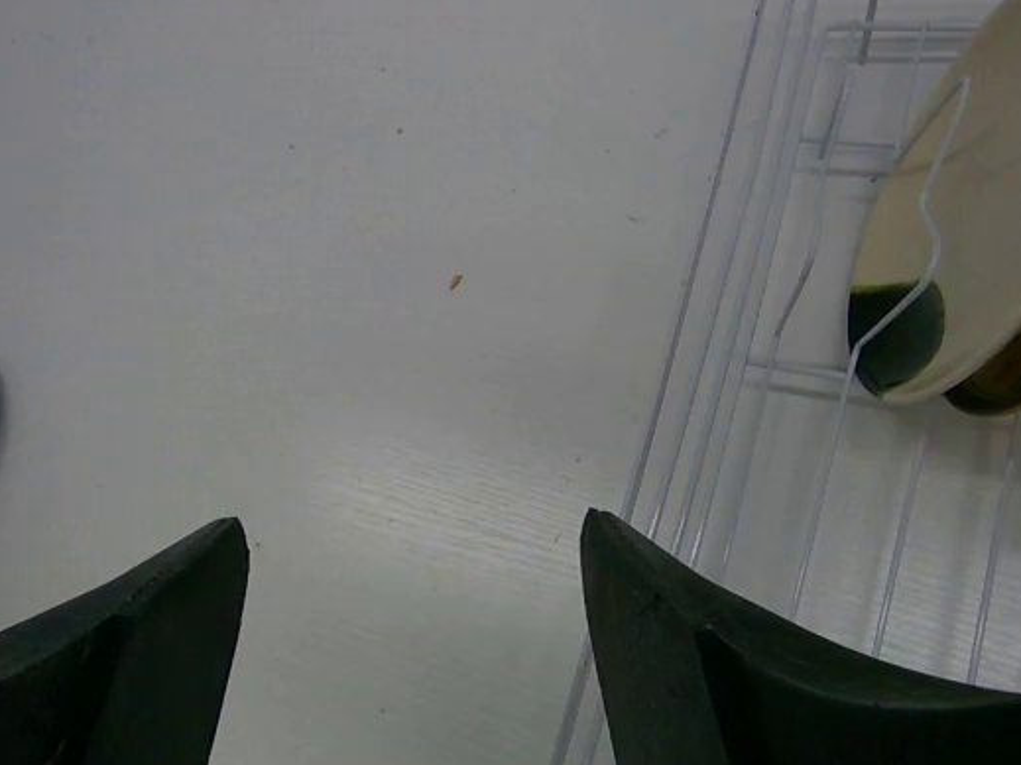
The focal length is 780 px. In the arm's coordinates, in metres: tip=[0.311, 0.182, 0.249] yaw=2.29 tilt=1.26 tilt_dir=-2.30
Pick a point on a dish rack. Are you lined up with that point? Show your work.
Dish rack: at (898, 528)
Where the gripper would land, going straight down: (621, 639)
Offset right in the image ≈ 0.117 m
Offset up in the image ≈ 0.038 m
Image right, in the arm's axes = (cos(yaw), sin(yaw)) = (cos(2.29), sin(2.29)) = (-0.659, 0.752)
Image up, in the arm's axes = (-sin(yaw), cos(yaw)) = (-0.752, -0.659)
Move = offset right × image right + offset up × image up = 0.117 × (-0.659, 0.752) + 0.038 × (-0.752, -0.659) = (-0.106, 0.063) m
Goal = tip + move = (0.311, 0.182) + (-0.106, 0.063) = (0.205, 0.245) m
Length of the move = √((-0.106)² + 0.063²) = 0.123 m
Lined up (within 0.02 m)? 0.123 ≥ 0.02, so no
